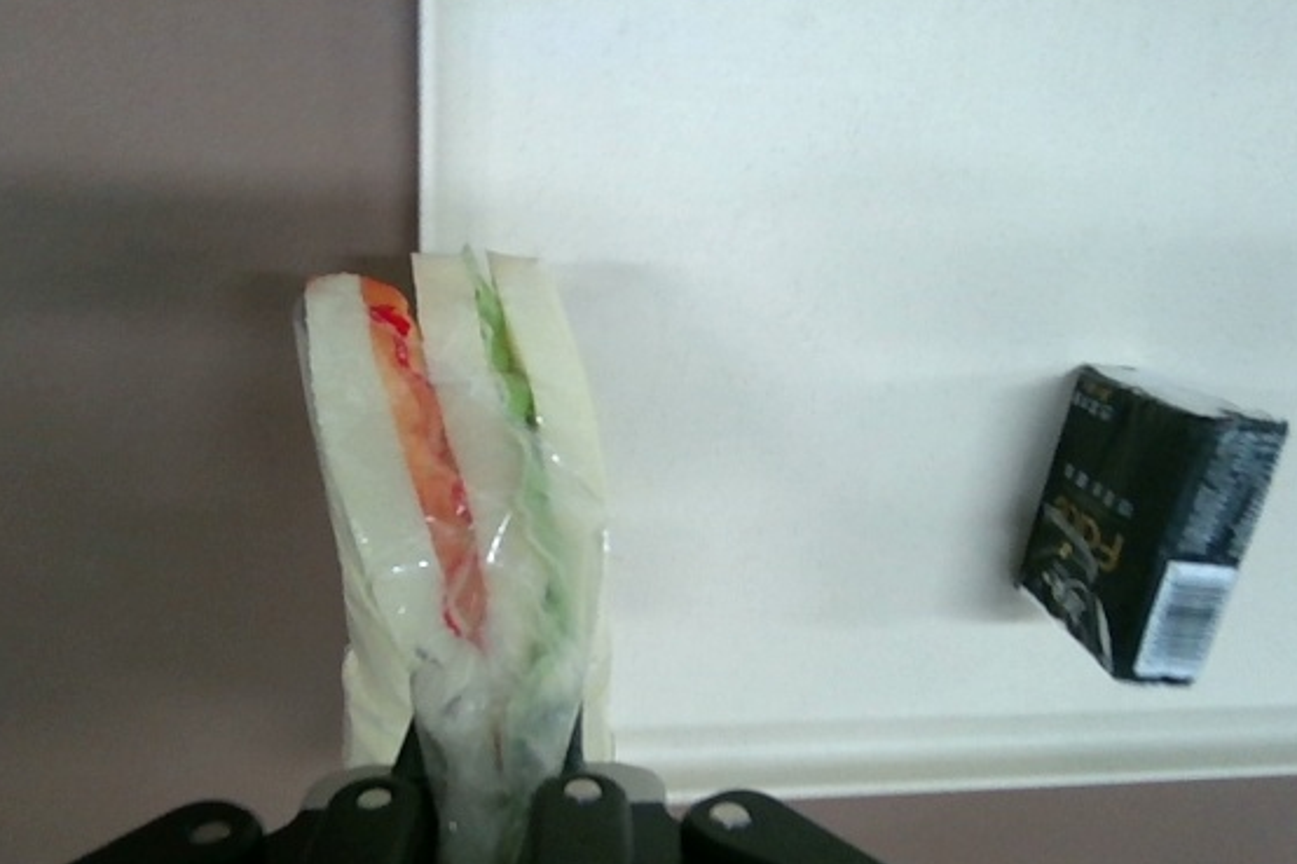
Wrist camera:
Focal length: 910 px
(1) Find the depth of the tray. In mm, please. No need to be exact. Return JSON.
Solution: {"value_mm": 239}
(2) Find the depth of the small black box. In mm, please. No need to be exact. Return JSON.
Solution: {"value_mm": 226}
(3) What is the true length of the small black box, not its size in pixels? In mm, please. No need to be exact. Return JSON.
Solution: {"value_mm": 73}
